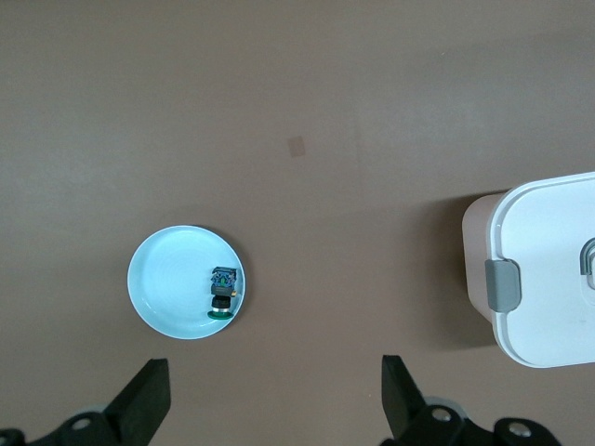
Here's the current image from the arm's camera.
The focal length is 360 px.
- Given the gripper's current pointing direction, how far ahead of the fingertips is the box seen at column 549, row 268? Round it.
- Still 10 inches.
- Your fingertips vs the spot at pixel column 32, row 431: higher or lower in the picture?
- The fingertips are higher in the picture.
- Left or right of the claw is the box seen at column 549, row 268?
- My answer: right.
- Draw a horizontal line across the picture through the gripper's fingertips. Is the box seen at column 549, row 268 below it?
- No.
